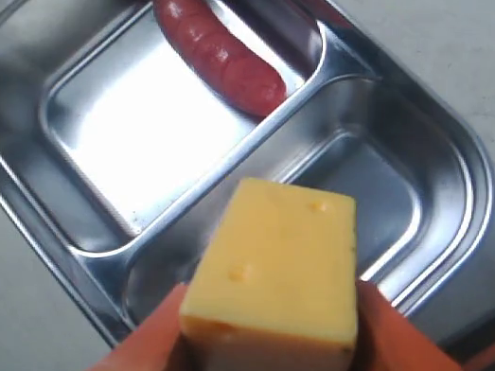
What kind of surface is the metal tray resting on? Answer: A plain grey surface.
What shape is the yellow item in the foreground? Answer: It is a rectangular block with fairly flat sides.
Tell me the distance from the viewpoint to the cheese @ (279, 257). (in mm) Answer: about 98 millimetres
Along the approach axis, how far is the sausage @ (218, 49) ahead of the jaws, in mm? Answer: about 130 millimetres
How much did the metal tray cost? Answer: I can't tell the tray's price from the photo.
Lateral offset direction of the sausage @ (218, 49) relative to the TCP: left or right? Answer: left
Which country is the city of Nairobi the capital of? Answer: Nairobi is the capital of Kenya.
